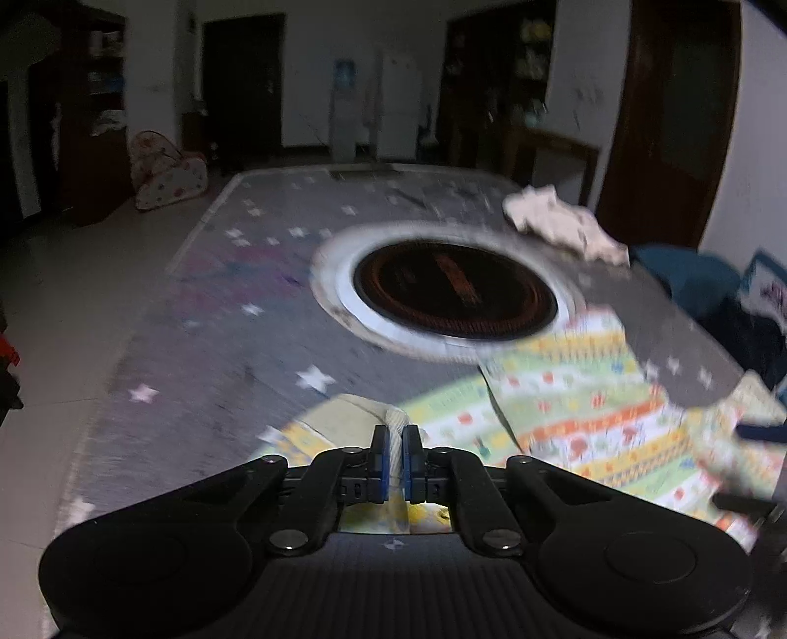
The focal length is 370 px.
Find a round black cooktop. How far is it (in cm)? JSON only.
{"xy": [438, 287], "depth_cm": 39.5}
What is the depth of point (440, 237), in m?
0.504
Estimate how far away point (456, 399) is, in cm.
24.3
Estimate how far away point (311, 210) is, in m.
0.557
